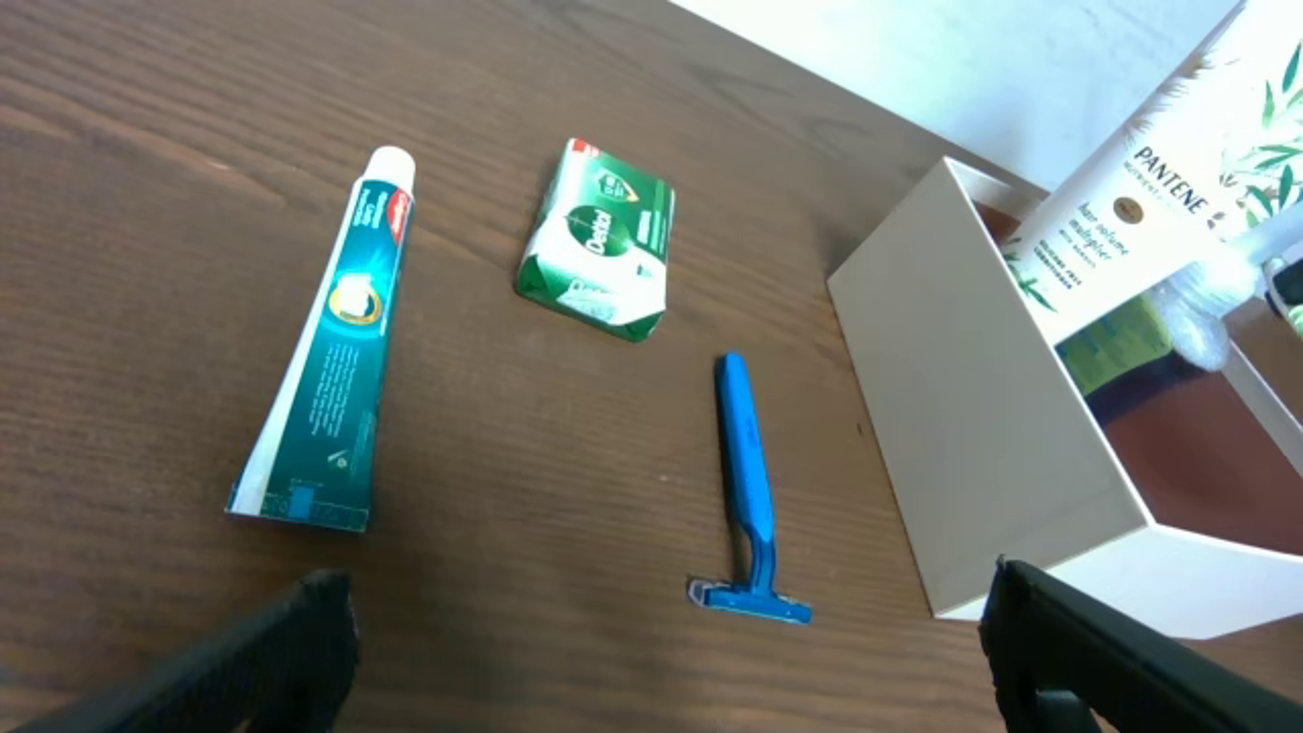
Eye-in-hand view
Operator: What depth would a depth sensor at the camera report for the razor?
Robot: The distance from the camera to the razor comes out to 217mm.
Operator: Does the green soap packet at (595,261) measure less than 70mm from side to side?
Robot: yes
